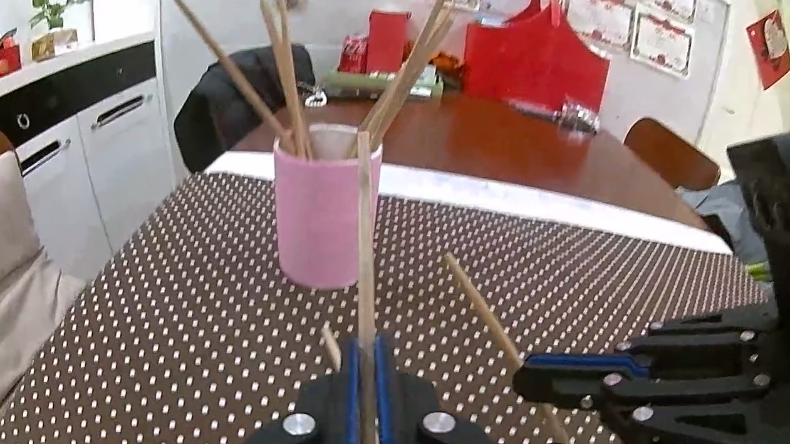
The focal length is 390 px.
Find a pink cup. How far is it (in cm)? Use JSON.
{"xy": [325, 220], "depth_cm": 27.6}
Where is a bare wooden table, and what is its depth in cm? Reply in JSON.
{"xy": [516, 158], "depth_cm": 60.3}
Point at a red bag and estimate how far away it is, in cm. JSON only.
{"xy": [538, 57], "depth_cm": 87.0}
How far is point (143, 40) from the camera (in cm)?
107.0
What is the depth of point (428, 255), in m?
0.36
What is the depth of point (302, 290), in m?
0.31
